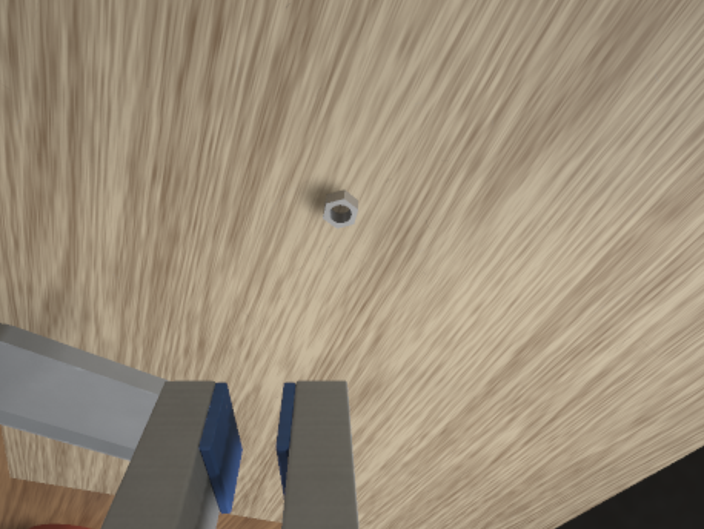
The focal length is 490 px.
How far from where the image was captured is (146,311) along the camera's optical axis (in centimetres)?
24.3

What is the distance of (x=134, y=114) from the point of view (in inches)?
6.84

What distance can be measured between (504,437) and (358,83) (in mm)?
253

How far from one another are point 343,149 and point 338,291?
75 millimetres

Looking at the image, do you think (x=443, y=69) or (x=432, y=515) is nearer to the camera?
(x=443, y=69)

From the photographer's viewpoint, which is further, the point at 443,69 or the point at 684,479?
the point at 684,479

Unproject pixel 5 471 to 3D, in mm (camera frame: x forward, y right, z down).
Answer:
(364, -261, 156)

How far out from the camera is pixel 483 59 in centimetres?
16.0

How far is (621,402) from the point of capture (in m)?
0.291

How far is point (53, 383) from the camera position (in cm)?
28.1

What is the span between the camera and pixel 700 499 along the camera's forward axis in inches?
19.83

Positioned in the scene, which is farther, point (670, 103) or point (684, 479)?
point (684, 479)

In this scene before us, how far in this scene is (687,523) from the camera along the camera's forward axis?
505mm

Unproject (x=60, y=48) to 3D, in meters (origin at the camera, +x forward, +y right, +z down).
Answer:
(0.159, -0.095, -0.071)

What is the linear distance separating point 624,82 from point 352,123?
92 mm

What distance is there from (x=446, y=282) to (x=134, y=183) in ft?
0.461

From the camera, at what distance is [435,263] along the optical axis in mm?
220
